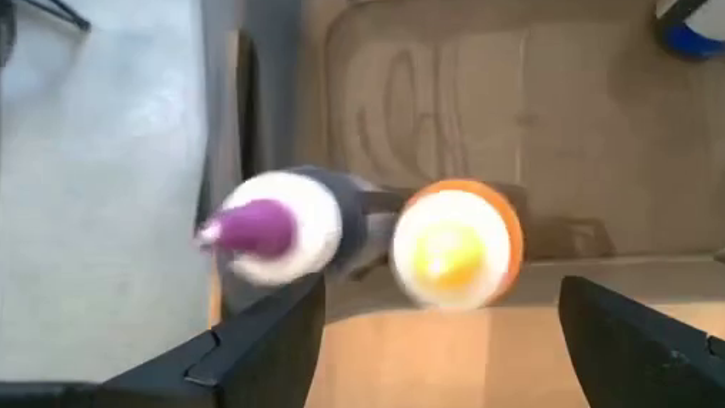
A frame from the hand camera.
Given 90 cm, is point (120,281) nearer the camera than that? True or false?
False

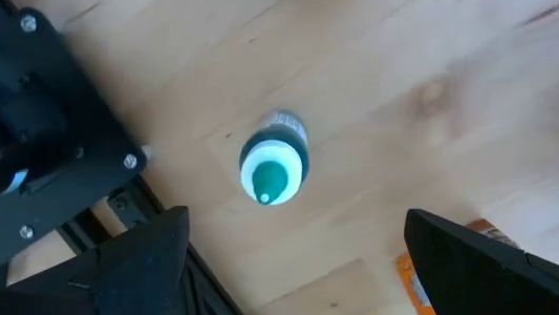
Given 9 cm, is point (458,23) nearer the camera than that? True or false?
False

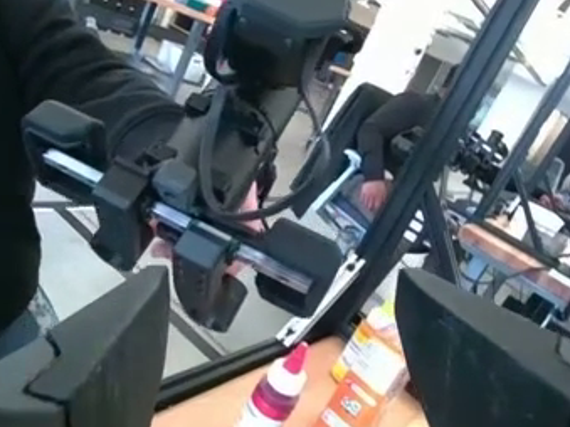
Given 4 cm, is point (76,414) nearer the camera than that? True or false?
False

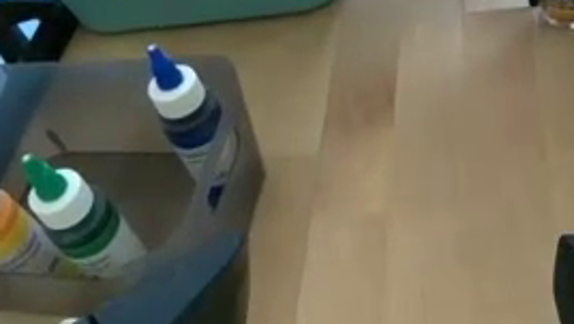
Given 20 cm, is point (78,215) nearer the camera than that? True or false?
False

